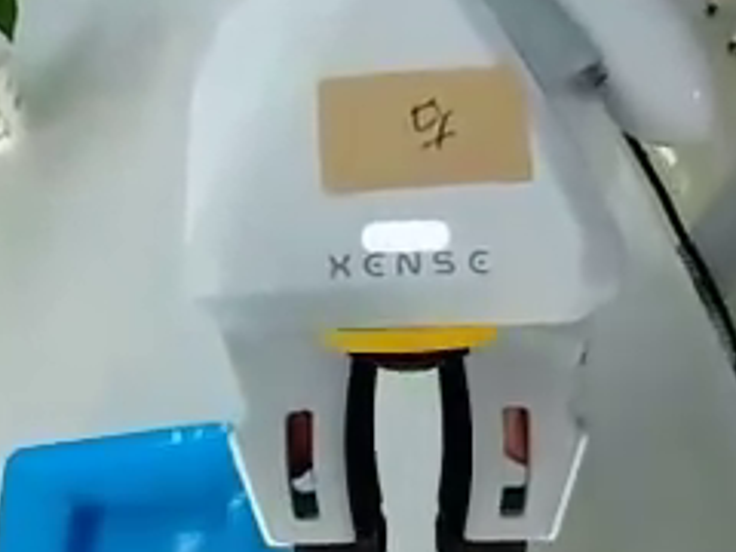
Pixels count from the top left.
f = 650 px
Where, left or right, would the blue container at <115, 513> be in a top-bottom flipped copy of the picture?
left
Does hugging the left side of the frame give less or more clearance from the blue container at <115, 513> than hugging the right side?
less
